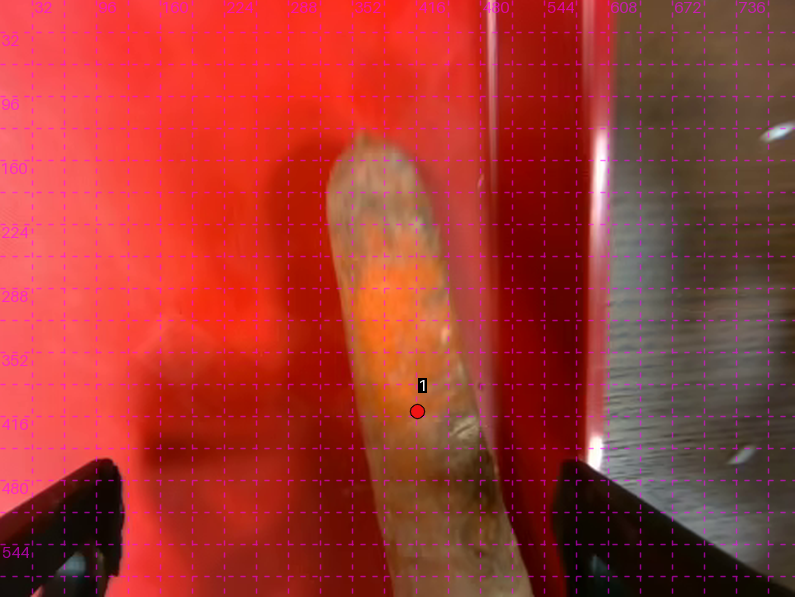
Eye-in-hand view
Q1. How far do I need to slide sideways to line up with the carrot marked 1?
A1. About 1.4 cm to the right.

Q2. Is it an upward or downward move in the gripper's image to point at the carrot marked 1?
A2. Needs to go up.

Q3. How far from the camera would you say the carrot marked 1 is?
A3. I'd estimate 9.4 cm.

